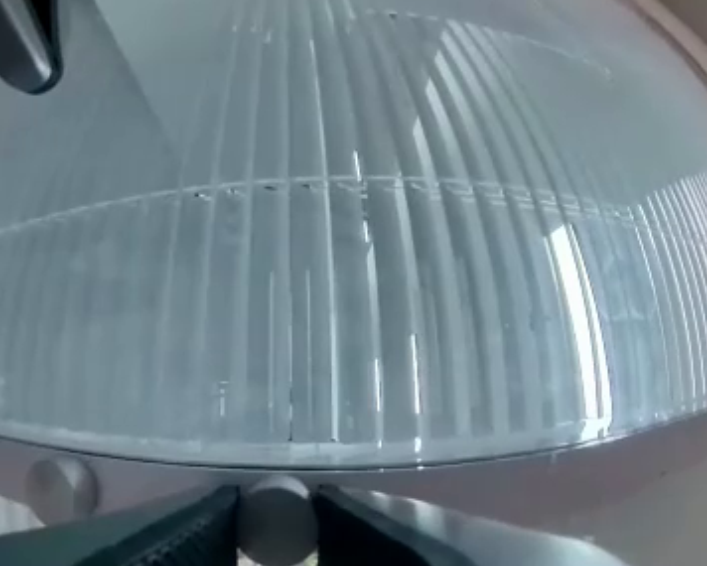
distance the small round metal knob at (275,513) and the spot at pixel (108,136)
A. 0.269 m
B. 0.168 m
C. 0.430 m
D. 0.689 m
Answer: A
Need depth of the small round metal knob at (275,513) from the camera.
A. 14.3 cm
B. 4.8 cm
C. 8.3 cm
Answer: C
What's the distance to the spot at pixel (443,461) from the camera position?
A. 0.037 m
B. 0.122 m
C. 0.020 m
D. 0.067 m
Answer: B
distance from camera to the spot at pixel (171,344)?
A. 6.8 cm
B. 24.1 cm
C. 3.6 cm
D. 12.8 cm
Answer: D
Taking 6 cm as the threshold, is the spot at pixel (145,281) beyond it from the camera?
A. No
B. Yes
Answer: B
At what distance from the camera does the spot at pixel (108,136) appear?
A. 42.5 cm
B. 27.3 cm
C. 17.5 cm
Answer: C
